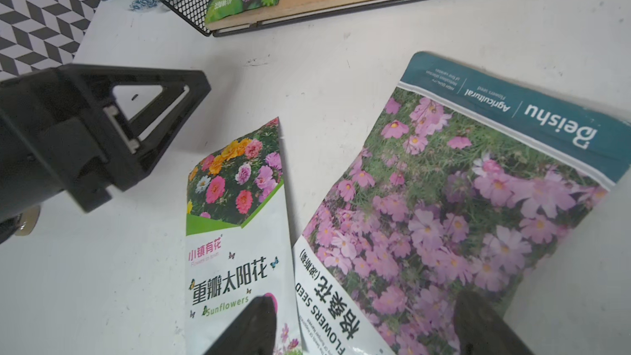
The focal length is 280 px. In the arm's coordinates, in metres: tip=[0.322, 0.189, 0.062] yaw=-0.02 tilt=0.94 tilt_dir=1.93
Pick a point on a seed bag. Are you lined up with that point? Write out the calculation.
Seed bag: pixel (486, 164)
Going straight down, the gripper lands at: (393, 291)
Gap right in the picture ≈ 0.048 m
Gap up in the picture ≈ 0.052 m
Picture right, in the arm's axes = (cos(yaw), sin(yaw)) = (cos(-0.02), sin(-0.02)) = (1.000, -0.020)
Picture up, in the arm's axes = (-sin(yaw), cos(yaw)) = (0.020, 1.000)
Move = gap right * picture right + gap up * picture up = 0.048 * (1.000, -0.020) + 0.052 * (0.020, 1.000) = (0.049, 0.051) m
Target = tip + move = (0.322, 0.189) + (0.049, 0.051) = (0.371, 0.240) m
Distance to move = sqrt(0.049^2 + 0.051^2) = 0.071 m
Lined up (within 0.02 m)? 0.071 >= 0.02, so no
